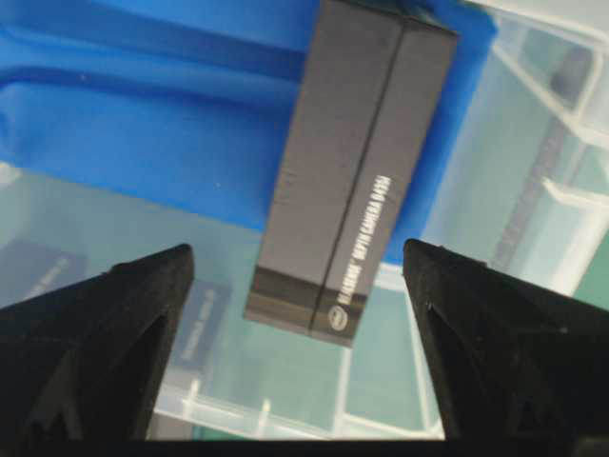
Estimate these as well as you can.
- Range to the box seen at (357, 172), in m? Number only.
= 0.248
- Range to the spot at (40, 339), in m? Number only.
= 0.094
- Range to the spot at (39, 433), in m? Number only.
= 0.083
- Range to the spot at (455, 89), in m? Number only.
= 0.320
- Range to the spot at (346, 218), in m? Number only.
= 0.257
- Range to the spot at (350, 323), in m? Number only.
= 0.276
